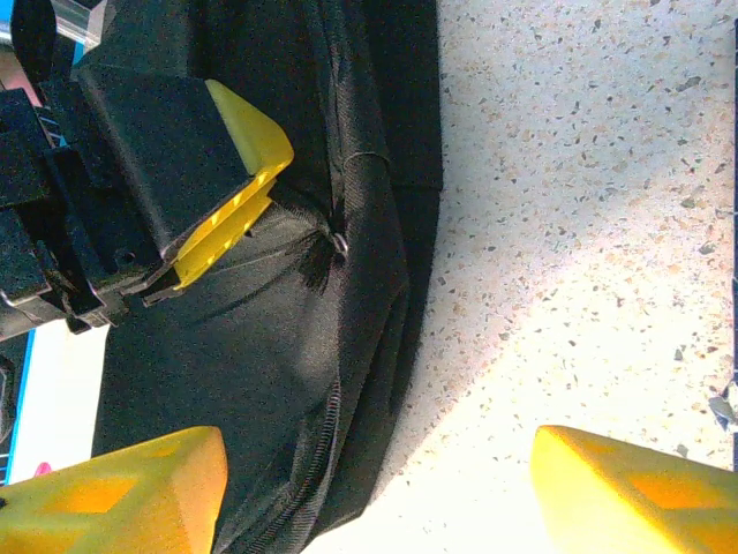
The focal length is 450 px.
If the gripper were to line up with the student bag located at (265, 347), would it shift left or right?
left
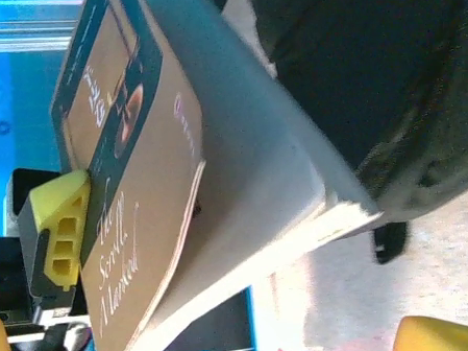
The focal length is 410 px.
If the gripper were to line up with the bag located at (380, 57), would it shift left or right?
right
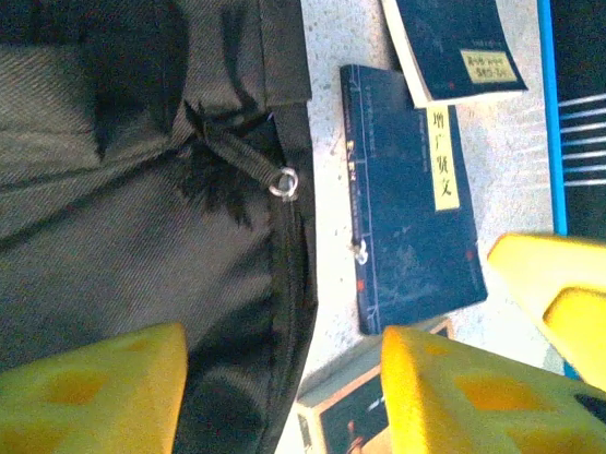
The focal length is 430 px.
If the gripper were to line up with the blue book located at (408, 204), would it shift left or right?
right
